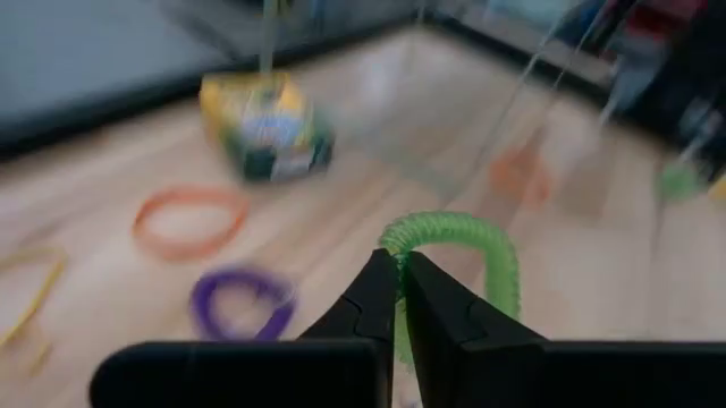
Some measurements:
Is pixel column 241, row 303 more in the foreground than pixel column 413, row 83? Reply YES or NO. YES
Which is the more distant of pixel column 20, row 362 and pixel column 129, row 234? pixel column 129, row 234
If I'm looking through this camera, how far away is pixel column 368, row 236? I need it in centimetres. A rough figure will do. 26 cm
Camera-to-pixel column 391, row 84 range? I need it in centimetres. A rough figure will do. 43 cm
